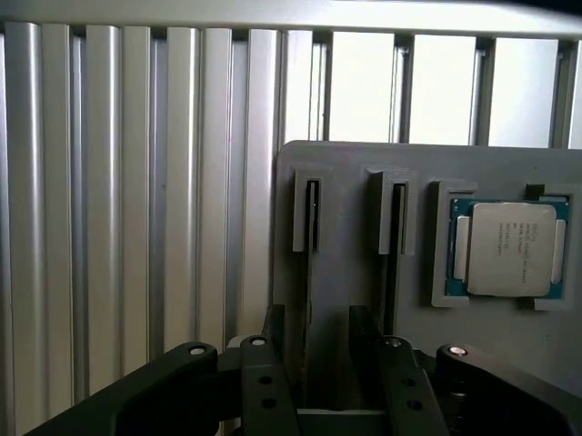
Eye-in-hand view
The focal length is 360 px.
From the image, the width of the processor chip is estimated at 3.8 centimetres.
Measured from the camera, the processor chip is 15.7 centimetres away.
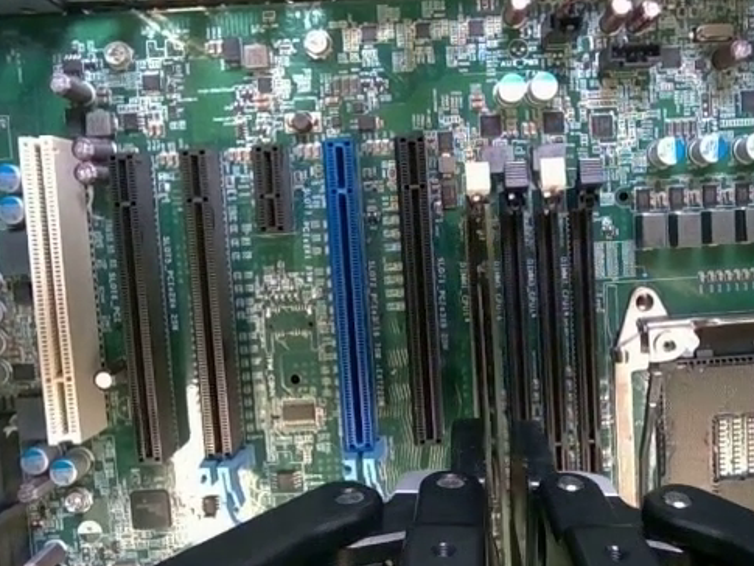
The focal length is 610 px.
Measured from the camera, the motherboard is 18.5 centimetres away.
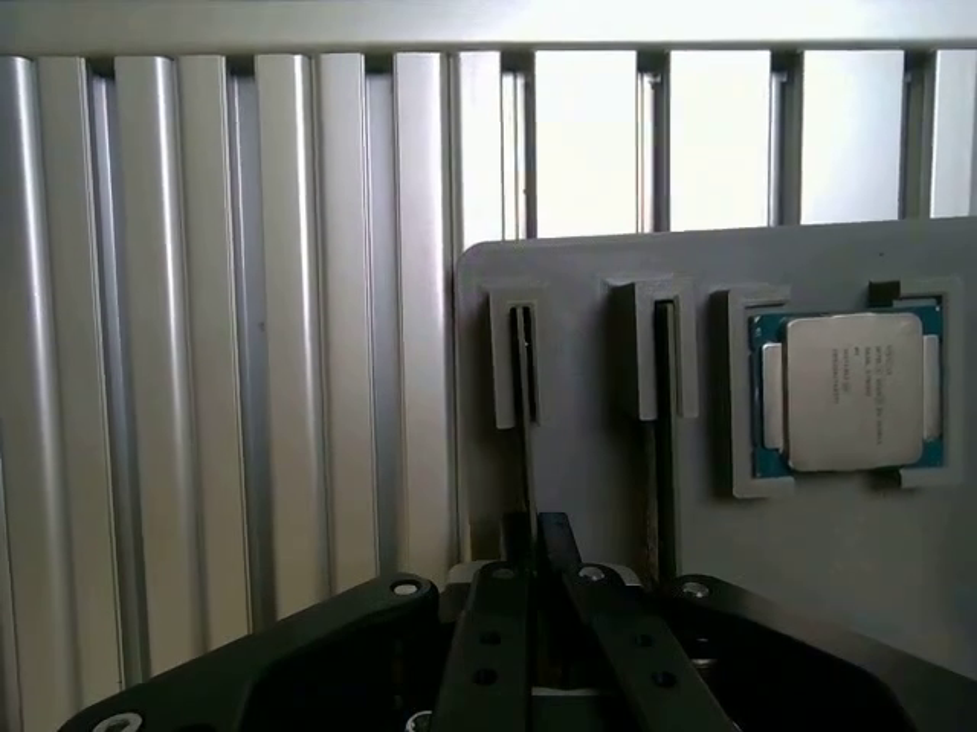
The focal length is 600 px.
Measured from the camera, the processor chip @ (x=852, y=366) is 15.9 centimetres away.
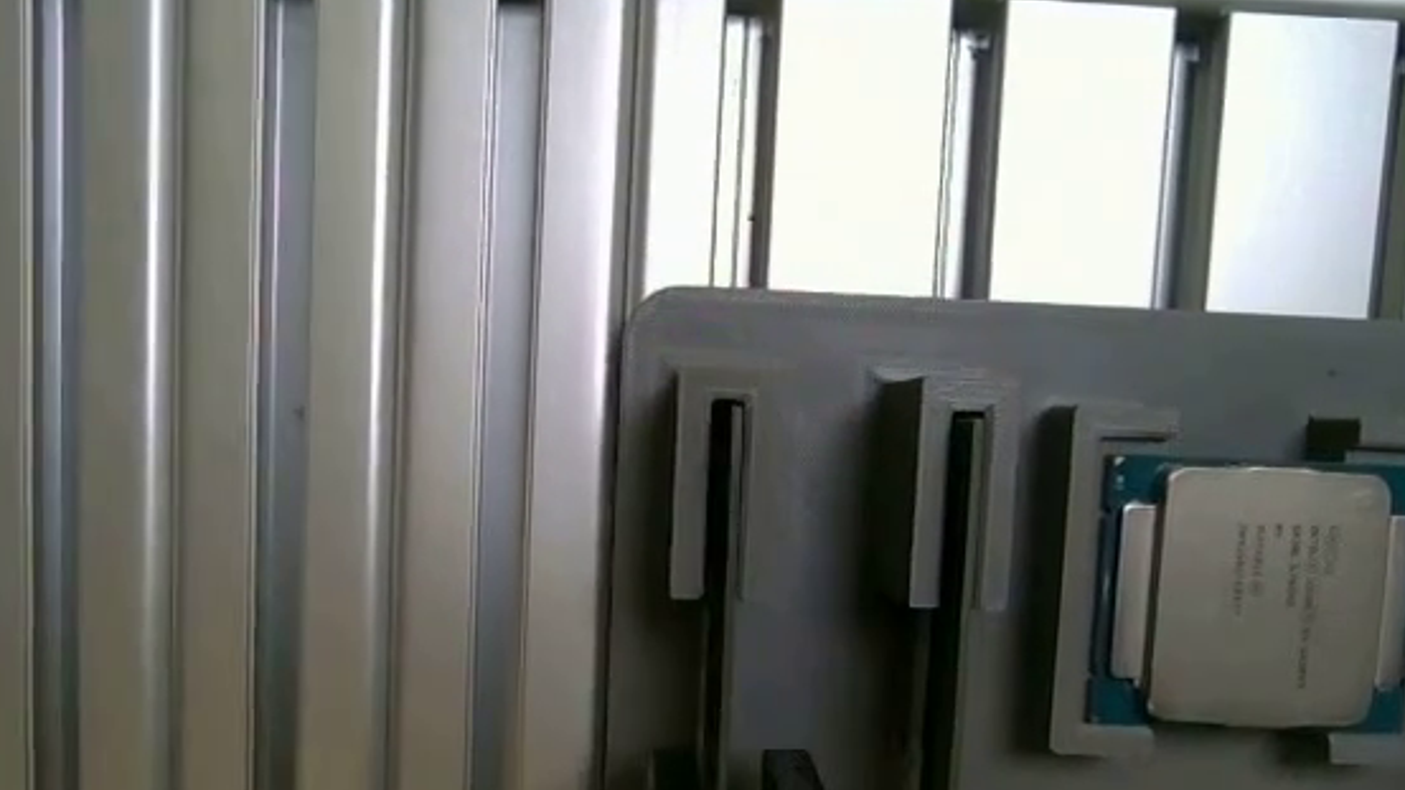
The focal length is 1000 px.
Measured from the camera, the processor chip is 16.0 centimetres away.
